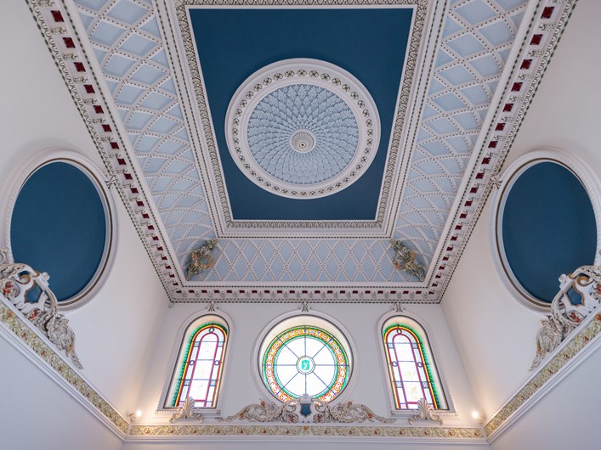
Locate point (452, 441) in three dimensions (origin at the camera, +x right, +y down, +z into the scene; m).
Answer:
(3.53, 5.01, 8.82)

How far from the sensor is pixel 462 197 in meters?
9.38

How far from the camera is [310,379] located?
1023 cm

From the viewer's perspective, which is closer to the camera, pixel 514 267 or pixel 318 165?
pixel 514 267

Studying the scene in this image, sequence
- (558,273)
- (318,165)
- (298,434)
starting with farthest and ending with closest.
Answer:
1. (318,165)
2. (298,434)
3. (558,273)

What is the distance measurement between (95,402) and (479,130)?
9.98 meters

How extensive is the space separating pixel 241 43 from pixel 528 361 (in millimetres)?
8730

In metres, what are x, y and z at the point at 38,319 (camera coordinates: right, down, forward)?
(-4.27, 1.55, 6.25)

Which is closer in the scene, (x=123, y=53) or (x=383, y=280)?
(x=123, y=53)

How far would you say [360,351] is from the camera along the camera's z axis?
34.1 ft

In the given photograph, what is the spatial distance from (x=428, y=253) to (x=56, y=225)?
9380 mm

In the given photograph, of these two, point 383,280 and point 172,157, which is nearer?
point 172,157

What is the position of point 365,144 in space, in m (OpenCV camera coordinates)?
(1.66, -2.06, 9.78)

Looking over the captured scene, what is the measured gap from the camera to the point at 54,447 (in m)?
6.61

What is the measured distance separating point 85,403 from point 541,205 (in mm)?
9672

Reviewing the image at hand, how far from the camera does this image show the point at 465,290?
10.0 m

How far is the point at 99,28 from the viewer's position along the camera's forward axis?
6.92m

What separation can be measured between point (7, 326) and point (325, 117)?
755 centimetres

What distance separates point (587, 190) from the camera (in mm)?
5986

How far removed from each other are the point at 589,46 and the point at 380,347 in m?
7.98

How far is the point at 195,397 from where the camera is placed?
977 centimetres

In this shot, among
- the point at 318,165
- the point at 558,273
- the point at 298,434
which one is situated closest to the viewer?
the point at 558,273

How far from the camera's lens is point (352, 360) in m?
10.2
